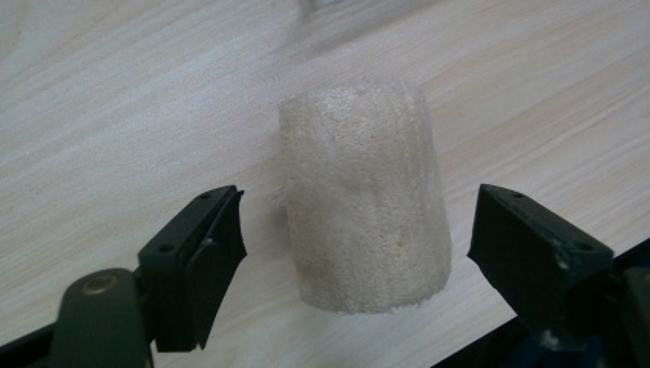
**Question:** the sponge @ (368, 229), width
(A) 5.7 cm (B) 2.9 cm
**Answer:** (A)

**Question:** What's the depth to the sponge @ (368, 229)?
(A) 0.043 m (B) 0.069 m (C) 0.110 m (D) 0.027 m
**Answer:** (C)

